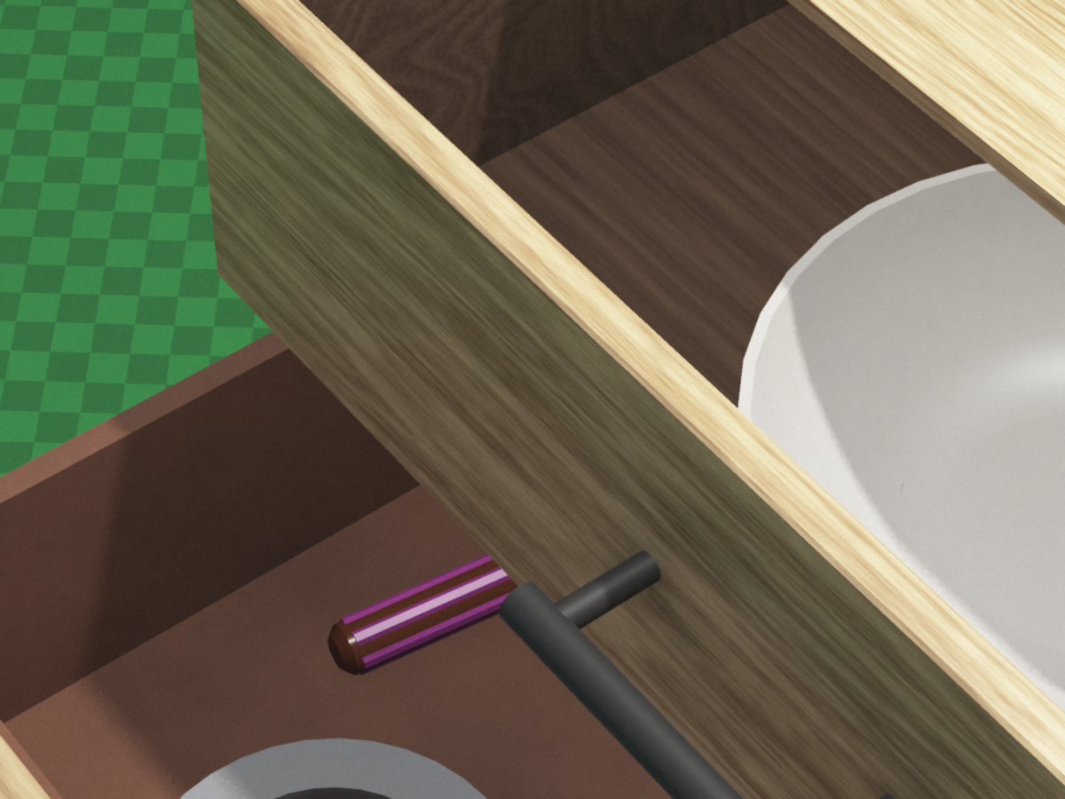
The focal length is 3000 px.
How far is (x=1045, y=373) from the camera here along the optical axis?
79.1cm

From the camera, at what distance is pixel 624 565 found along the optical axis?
0.68m

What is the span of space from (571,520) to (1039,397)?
0.494 ft

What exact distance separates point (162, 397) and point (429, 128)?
0.17 m

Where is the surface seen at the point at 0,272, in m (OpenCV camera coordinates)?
(-0.208, -0.049, 1.172)

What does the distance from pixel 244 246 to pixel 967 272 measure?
0.19 meters

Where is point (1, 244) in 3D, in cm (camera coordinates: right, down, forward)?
(-20.9, -6.1, 118.3)

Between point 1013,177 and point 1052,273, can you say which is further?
point 1052,273

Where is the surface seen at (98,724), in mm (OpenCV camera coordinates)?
(-126, 94, 870)

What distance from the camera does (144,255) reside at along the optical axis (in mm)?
1180

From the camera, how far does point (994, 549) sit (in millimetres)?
753

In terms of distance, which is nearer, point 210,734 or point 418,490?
point 210,734

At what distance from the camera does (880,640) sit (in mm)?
610

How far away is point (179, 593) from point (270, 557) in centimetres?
3.3

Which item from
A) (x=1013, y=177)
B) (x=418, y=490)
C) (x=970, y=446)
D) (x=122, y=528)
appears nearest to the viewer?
(x=1013, y=177)

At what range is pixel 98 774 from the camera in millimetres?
859

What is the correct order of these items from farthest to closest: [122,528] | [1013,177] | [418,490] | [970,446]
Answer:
[418,490] > [122,528] > [970,446] > [1013,177]

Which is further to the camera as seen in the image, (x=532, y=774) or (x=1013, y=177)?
(x=532, y=774)

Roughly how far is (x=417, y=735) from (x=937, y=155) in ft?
0.73

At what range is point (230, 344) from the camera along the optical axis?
3.769 ft

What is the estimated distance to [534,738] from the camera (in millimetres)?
869

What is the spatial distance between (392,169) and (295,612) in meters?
0.24

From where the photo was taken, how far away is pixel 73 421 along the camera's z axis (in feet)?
3.68
